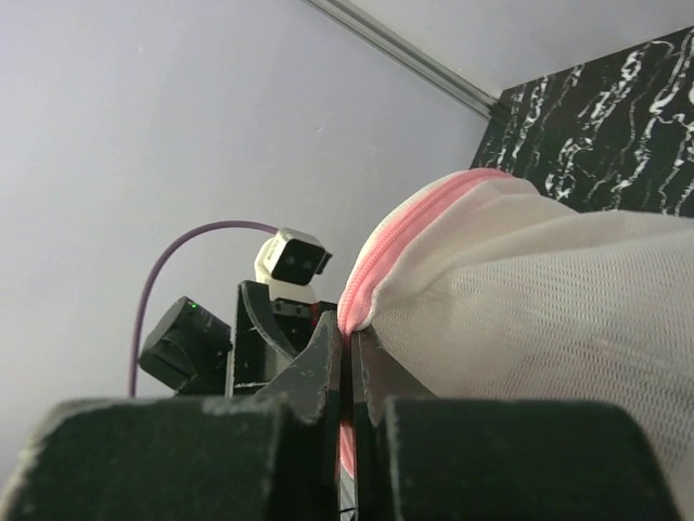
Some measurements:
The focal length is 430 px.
(1) Point <149, 409> is how far from point <650, 123>?
[A] 1.086 metres
[B] 0.606 metres
[C] 1.947 metres
[D] 0.338 metres
Solution: [B]
(2) Do you think point <561, 60> or point <290, 232> is closer to the camera?
[A] point <561, 60>
[B] point <290, 232>
Solution: [B]
(3) Would you say point <153, 141> or point <149, 409> is farther from the camera?
[A] point <149, 409>
[B] point <153, 141>
Solution: [B]
